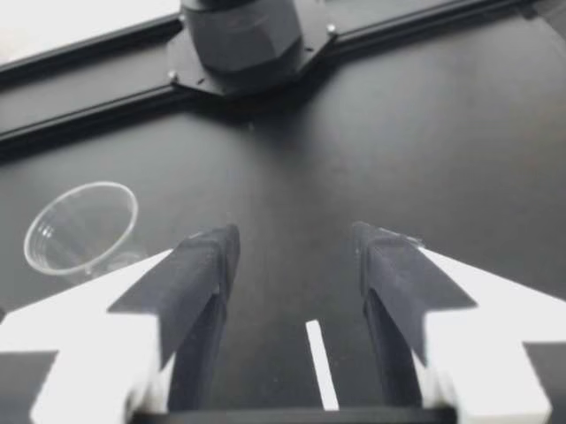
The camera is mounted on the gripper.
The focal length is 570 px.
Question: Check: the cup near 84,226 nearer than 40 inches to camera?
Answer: yep

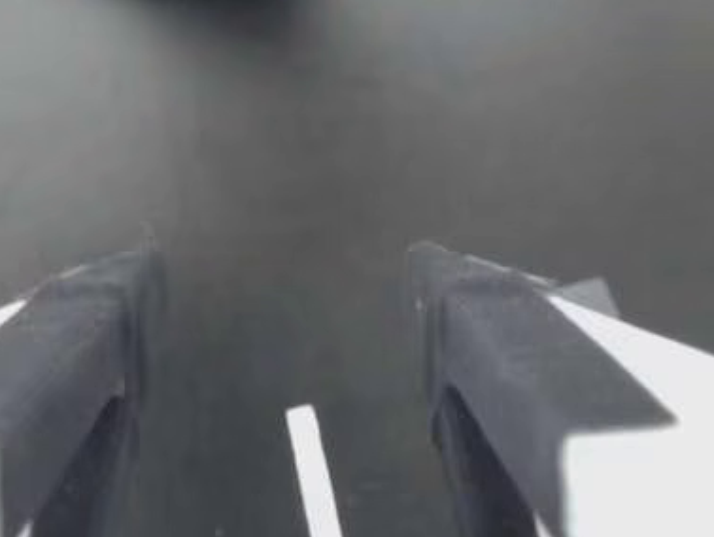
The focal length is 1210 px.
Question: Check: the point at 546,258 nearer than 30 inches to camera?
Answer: yep

